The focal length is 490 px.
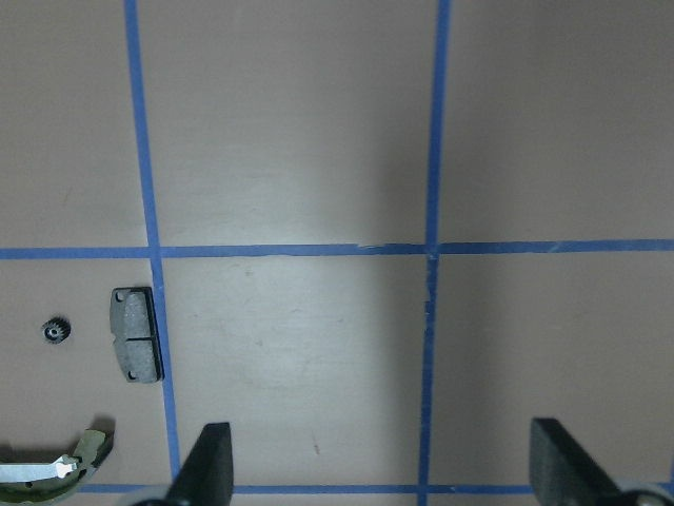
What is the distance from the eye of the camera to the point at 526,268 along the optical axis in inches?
18.52

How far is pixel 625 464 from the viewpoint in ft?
1.649

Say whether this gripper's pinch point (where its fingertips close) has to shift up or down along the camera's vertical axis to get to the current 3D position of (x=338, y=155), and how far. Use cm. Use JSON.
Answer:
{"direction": "up", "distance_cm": 14.9}

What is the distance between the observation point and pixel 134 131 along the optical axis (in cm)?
45.8

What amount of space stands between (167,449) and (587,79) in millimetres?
549

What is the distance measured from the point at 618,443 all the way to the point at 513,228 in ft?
0.829

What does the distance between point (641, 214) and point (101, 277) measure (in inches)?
20.69

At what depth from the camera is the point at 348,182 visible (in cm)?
46.1

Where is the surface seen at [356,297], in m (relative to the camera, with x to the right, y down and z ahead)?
(0.015, 0.045, 0.480)

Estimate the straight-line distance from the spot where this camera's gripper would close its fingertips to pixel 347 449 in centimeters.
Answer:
37.7

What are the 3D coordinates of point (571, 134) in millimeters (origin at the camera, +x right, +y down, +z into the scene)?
(212, -108, 448)

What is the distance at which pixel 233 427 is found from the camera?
0.506 meters

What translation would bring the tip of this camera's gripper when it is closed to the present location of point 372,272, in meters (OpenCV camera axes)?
(0.018, -0.039, 0.314)

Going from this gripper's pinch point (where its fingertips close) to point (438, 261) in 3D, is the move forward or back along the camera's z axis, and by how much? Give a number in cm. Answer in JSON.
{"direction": "forward", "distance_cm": 31.1}

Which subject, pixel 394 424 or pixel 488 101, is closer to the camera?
pixel 488 101

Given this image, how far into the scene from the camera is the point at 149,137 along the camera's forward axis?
1.504 feet

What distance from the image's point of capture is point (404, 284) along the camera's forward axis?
18.75 inches

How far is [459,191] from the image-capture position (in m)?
0.460

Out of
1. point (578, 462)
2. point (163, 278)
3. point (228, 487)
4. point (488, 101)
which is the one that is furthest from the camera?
point (163, 278)

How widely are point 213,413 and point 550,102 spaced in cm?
44.8

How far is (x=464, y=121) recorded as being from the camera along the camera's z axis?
449 mm

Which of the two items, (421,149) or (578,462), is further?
(421,149)

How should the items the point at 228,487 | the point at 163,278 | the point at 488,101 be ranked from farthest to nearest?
the point at 163,278 → the point at 488,101 → the point at 228,487

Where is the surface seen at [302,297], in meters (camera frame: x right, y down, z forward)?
(-0.038, 0.045, 0.481)

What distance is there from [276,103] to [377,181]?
0.118 meters

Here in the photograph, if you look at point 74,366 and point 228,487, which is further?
point 74,366

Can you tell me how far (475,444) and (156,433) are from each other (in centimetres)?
33.2
